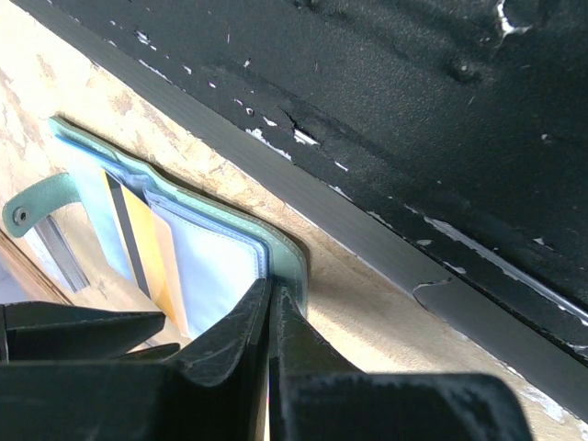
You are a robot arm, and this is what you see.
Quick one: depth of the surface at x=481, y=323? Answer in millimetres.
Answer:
Approximately 103 mm.
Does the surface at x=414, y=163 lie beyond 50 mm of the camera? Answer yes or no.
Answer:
Yes.
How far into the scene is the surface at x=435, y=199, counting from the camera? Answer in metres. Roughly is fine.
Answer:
Approximately 0.09 m.
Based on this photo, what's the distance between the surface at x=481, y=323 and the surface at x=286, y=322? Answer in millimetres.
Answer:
Approximately 52 mm.
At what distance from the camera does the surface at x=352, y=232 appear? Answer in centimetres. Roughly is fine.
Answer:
Approximately 12 cm.
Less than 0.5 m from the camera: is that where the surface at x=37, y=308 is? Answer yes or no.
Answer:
Yes.
